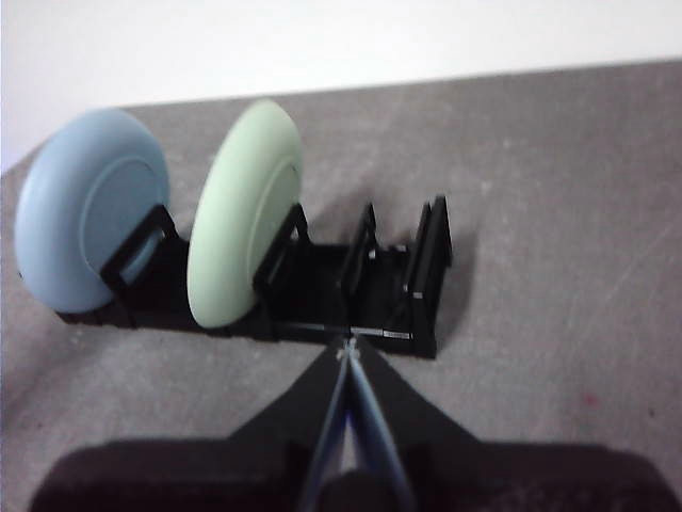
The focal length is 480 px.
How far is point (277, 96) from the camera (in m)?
0.847
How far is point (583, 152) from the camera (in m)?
0.540
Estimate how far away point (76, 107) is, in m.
1.013
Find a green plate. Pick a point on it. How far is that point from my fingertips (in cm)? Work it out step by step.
Where the fingertips would meet: at (349, 347), depth: about 13.4 cm
Green plate: at (243, 245), depth: about 35.5 cm
Forward = object depth - fingertip depth = 35.5 - 13.4 = 22.1 cm
Right of the fingertips: about -7.8 cm
Down from the fingertips: about -3.2 cm
Distance = sqrt(forward^2 + right^2 + down^2) = sqrt(22.1^2 + (-7.8)^2 + (-3.2)^2) = 23.7 cm
